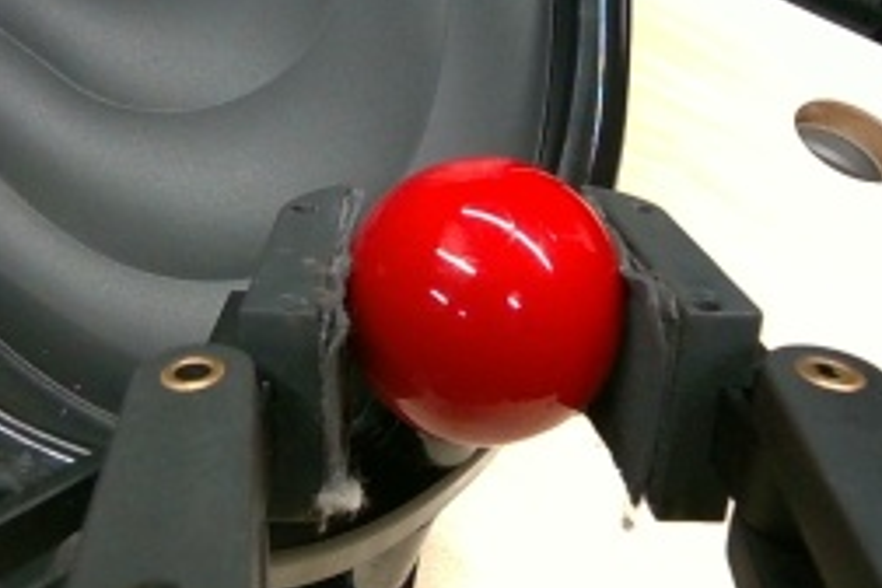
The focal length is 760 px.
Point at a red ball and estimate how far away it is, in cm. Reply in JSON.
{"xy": [484, 285], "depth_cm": 8.1}
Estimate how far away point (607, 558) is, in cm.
20.4
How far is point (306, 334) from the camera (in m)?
0.074
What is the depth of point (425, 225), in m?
0.086
